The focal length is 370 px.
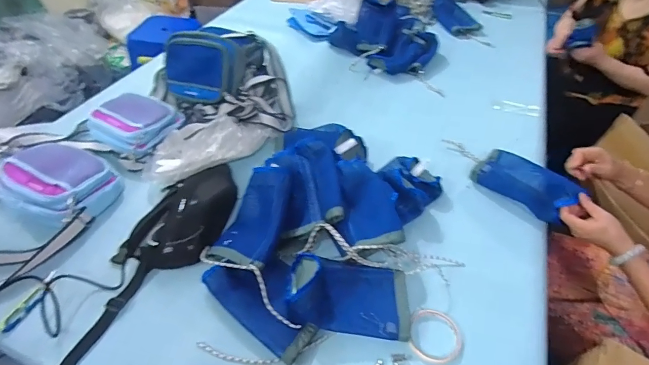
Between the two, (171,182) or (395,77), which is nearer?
(171,182)

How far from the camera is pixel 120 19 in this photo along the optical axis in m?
2.264

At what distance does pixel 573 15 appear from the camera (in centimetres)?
139.7

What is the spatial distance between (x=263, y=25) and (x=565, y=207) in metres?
1.189

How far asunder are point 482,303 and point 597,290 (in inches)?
18.49

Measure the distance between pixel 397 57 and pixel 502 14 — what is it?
2.405 feet

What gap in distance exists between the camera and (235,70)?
0.880 meters

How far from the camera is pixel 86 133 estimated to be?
948mm

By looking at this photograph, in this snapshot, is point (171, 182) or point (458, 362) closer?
point (458, 362)

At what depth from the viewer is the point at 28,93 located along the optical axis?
1.697 m

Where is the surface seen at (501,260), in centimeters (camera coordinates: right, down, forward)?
(34.7, 15.3, 73.0)

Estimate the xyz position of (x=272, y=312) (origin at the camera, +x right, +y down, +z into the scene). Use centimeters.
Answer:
(-8.6, 21.5, 61.2)

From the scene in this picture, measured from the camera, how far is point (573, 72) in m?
1.448

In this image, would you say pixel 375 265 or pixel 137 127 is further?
pixel 137 127

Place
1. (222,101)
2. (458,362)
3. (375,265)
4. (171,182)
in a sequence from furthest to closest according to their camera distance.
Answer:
(222,101) → (171,182) → (375,265) → (458,362)

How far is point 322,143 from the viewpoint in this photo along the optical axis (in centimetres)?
80.7

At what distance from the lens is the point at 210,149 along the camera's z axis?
0.802 metres

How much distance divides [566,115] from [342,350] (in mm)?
1437

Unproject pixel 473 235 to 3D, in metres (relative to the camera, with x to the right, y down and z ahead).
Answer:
(0.311, 0.112, 0.778)

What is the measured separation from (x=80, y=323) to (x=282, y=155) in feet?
1.554

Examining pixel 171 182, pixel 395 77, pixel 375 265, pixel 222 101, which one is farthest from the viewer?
pixel 395 77

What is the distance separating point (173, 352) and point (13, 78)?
5.572ft

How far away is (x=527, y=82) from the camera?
118.8 cm
